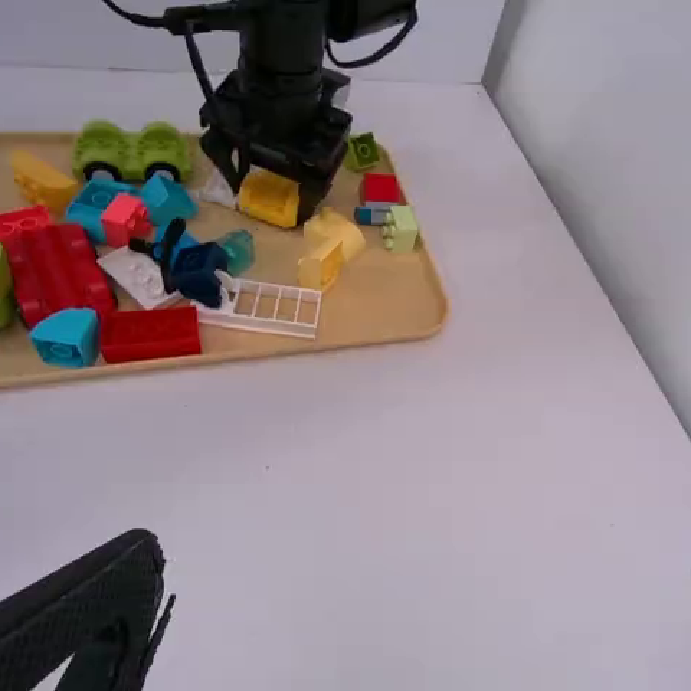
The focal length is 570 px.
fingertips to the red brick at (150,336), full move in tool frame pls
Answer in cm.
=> 19.9 left, 8.9 down and 28.9 forward
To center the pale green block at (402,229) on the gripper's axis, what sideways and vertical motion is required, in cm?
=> 2.8 left and 5.0 down
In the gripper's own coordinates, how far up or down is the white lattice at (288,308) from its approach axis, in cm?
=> 9.6 down
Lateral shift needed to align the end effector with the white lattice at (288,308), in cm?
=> 11.8 left
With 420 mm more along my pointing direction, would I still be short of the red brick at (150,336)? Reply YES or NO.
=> NO
